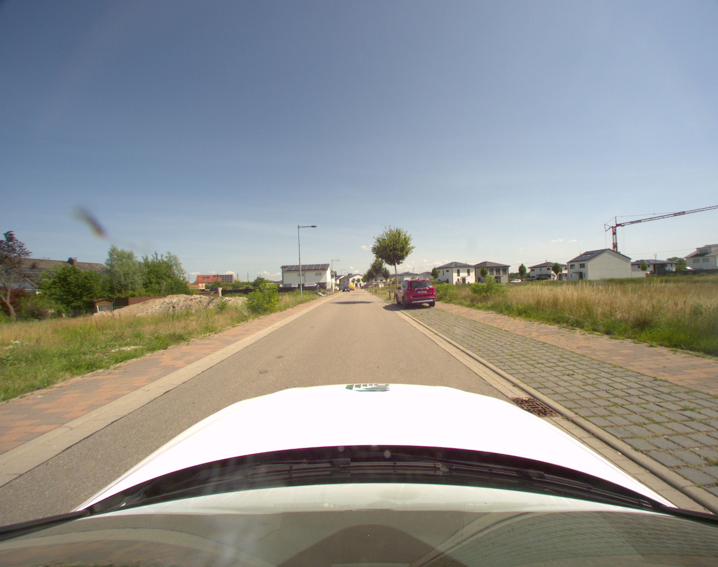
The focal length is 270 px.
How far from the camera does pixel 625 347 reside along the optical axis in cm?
528

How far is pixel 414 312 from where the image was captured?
13081 mm

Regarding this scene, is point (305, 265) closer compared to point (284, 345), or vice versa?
point (284, 345)

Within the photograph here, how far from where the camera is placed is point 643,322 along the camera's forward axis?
6.11 m

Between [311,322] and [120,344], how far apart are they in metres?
5.63

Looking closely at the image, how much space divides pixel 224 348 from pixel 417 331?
540cm

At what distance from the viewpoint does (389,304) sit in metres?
18.9

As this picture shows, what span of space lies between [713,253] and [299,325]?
122m

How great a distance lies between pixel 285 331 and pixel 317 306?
9.99 m

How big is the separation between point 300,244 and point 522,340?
19.5 metres

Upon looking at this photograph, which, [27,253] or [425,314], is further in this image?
[27,253]

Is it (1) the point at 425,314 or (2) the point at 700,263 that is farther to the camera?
(2) the point at 700,263

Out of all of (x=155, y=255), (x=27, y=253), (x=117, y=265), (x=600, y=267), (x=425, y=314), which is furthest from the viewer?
(x=600, y=267)

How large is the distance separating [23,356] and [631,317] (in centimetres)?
1346

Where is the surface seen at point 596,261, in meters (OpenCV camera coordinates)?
(67.63, -5.89, 78.06)

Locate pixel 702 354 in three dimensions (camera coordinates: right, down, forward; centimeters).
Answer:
(568, 121, 452)

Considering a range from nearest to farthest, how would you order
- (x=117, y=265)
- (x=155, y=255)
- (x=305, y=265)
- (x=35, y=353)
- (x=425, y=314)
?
(x=35, y=353) → (x=425, y=314) → (x=117, y=265) → (x=155, y=255) → (x=305, y=265)

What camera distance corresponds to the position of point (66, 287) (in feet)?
101

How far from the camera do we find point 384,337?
7.59 m

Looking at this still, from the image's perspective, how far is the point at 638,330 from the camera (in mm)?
5984

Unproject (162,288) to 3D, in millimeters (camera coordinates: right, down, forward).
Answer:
(-34254, 1128, 45661)

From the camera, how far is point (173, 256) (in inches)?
2108

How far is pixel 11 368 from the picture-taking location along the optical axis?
4.67m
